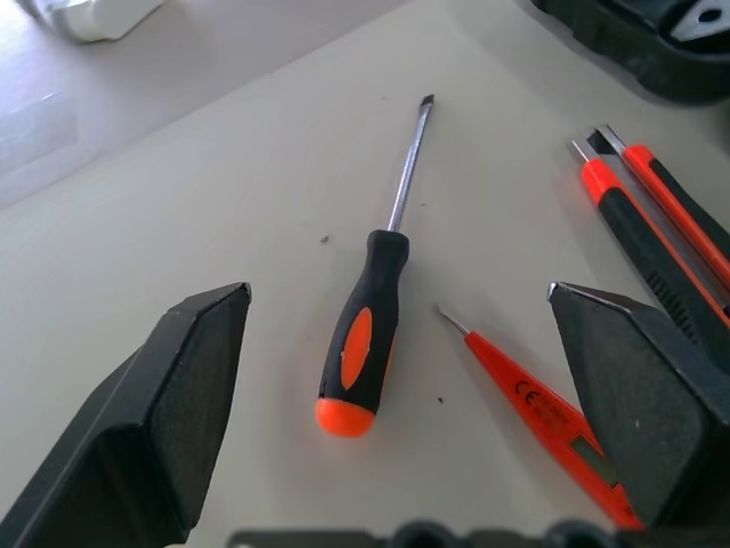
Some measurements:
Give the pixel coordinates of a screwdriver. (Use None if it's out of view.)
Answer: <363, 343>
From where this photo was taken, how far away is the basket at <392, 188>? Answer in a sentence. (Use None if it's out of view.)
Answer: None
